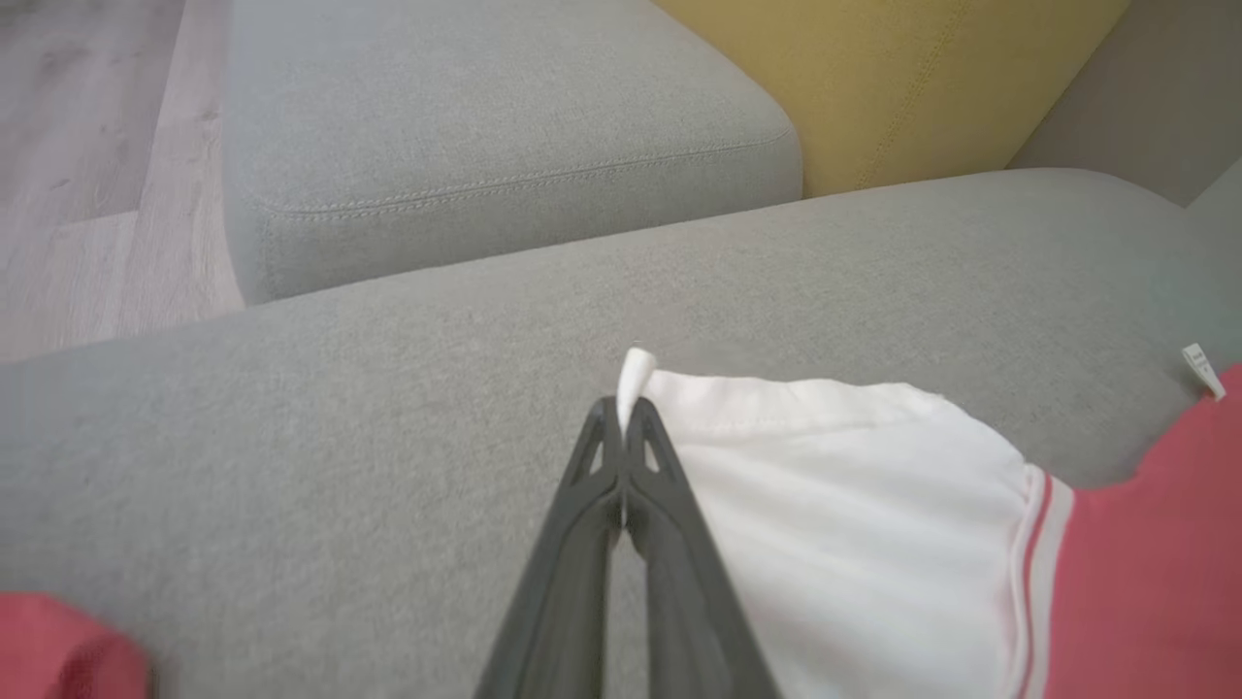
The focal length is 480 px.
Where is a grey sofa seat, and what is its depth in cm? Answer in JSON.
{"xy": [459, 129], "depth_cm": 37.7}
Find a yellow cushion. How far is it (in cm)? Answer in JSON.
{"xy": [916, 83], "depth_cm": 45.3}
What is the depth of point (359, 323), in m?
0.230
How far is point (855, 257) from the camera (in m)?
0.293
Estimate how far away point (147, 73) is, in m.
1.073
